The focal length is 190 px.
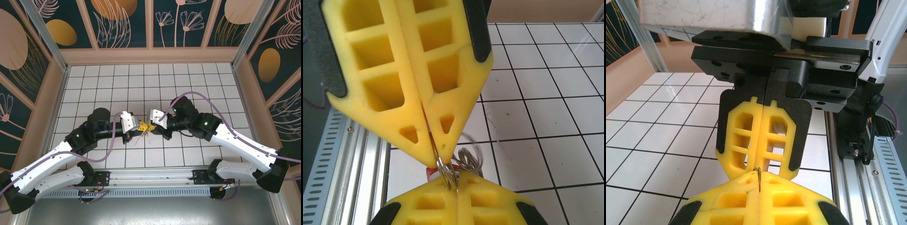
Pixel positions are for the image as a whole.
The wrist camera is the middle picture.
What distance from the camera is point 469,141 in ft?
1.231

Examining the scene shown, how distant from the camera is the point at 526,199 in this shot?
0.065 meters

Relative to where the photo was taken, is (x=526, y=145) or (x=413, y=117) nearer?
(x=413, y=117)

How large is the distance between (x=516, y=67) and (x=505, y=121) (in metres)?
0.174

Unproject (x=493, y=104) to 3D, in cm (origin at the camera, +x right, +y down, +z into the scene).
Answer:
(9.2, -2.3, 42.6)

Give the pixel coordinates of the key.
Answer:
[430,174]

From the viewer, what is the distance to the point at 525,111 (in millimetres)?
420

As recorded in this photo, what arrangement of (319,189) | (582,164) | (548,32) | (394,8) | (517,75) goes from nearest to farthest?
(394,8) → (319,189) → (582,164) → (517,75) → (548,32)

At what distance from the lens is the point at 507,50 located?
52.8 centimetres

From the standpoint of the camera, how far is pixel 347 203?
0.999 feet

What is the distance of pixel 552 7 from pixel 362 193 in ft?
2.559

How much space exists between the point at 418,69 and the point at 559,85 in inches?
19.71

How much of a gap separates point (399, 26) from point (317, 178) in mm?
377

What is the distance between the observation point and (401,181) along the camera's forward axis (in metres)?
0.327

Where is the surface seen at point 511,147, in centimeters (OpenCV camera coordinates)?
(11.7, 6.6, 37.2)

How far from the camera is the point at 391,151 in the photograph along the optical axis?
353 millimetres

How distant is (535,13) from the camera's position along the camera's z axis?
2.111 ft

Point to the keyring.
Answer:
[449, 174]

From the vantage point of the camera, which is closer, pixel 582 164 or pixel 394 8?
pixel 394 8
